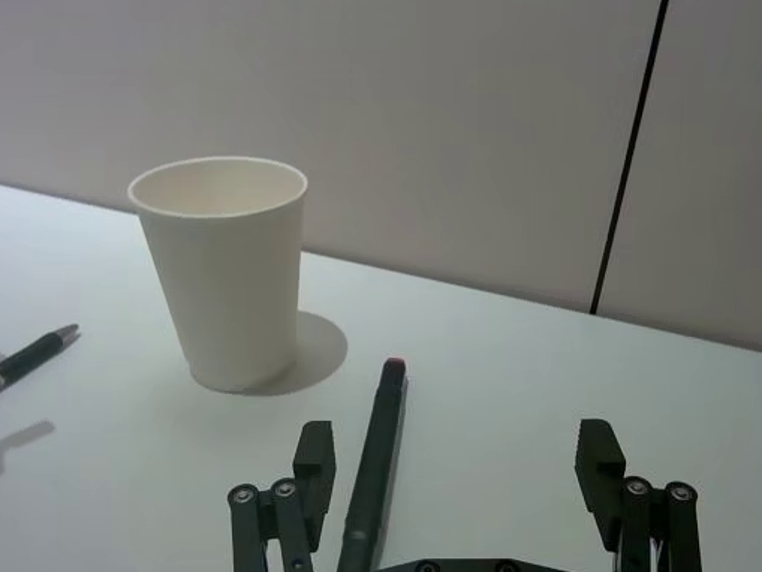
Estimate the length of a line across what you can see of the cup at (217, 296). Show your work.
Real size ≈ 13.0 cm
Endpoints: (217, 157), (217, 388)
Size in pixels = 388 - 157 = 231 px
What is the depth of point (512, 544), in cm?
26.2
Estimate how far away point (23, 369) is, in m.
0.332
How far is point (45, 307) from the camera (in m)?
0.399
